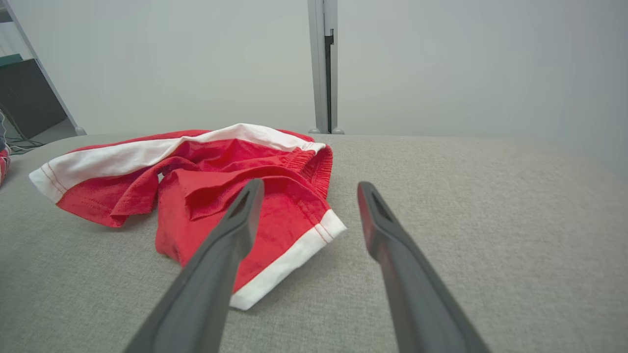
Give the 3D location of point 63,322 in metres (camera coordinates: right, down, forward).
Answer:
(-0.189, 0.113, 0.169)

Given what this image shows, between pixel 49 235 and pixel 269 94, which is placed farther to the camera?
pixel 269 94

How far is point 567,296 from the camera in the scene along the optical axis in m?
0.161

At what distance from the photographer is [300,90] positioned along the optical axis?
0.662 metres

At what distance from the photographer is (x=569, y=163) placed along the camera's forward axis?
11.80 inches

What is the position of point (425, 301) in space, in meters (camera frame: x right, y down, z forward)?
(0.029, 0.033, 0.061)

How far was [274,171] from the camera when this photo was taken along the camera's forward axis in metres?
0.191

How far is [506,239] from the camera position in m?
0.205

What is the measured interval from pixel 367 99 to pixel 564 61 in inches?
17.19

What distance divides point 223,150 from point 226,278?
214 millimetres

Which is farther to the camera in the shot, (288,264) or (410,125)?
(410,125)

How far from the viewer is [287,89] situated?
0.666m

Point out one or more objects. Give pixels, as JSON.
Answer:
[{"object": "garment", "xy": [235, 186]}]

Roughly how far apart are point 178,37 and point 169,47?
0.045 meters

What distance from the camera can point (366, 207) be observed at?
0.094 m

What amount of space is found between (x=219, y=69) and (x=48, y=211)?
0.523 metres

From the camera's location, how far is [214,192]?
0.609ft

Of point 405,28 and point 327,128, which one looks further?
point 327,128
